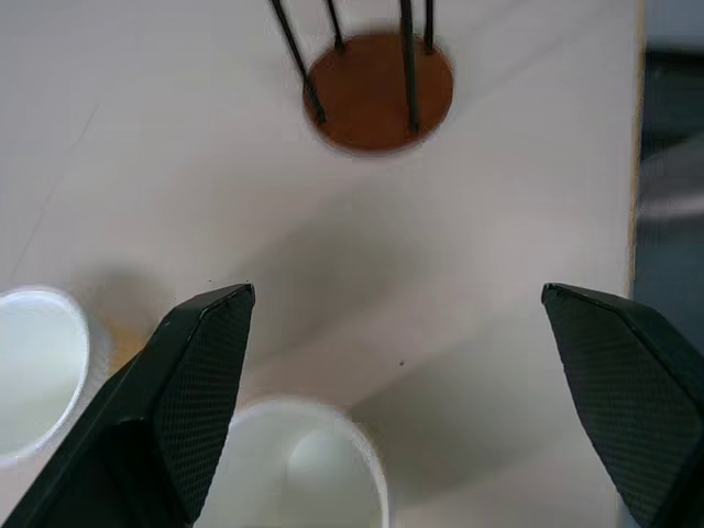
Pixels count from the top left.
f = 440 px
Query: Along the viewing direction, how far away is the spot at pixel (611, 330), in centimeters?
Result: Maybe 7.6cm.
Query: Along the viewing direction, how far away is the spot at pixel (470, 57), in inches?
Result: Maybe 11.5in.
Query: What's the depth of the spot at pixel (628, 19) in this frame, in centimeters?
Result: I'd say 28.0cm.
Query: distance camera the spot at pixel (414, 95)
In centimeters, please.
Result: I'd say 25.7cm.
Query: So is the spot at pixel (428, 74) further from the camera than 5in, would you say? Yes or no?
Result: Yes.
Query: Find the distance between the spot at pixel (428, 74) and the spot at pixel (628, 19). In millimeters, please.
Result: roughly 135mm
